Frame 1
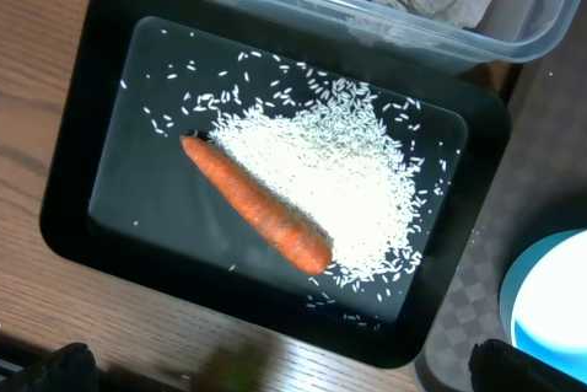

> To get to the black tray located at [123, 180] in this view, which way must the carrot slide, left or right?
left
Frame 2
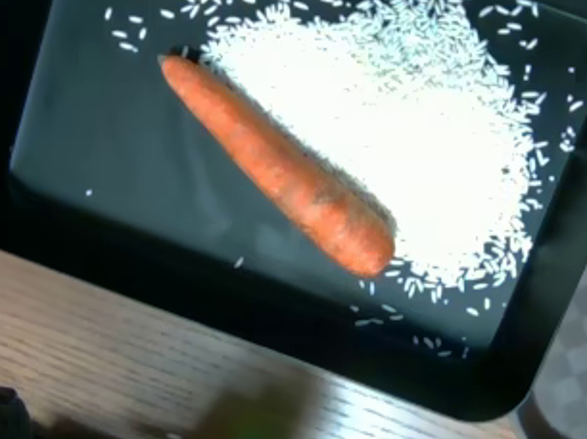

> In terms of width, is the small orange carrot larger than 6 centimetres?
No
